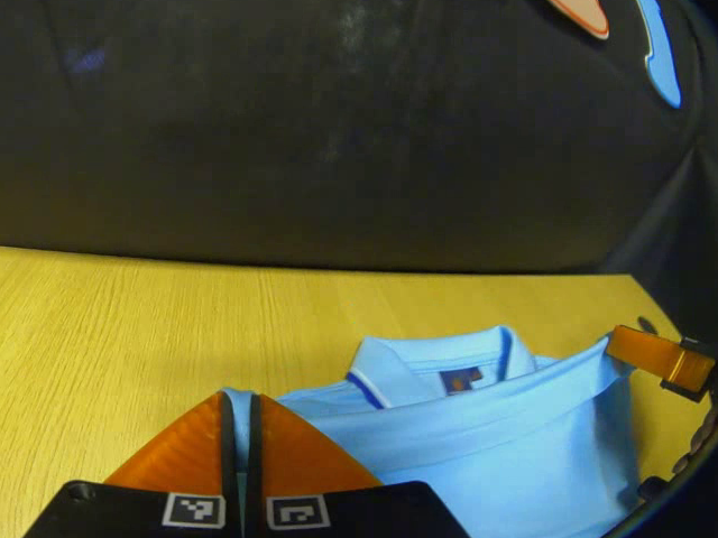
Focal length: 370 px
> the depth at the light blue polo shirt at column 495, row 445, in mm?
197 millimetres.
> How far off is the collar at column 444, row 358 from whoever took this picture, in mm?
258 millimetres.
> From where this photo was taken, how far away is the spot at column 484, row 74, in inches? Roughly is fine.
Looks like 8 inches.
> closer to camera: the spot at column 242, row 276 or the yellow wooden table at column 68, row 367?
The yellow wooden table at column 68, row 367 is closer to the camera.
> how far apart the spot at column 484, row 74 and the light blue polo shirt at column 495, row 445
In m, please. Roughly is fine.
About 0.28 metres.
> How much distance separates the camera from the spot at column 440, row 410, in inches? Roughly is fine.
It's roughly 8 inches from the lens.
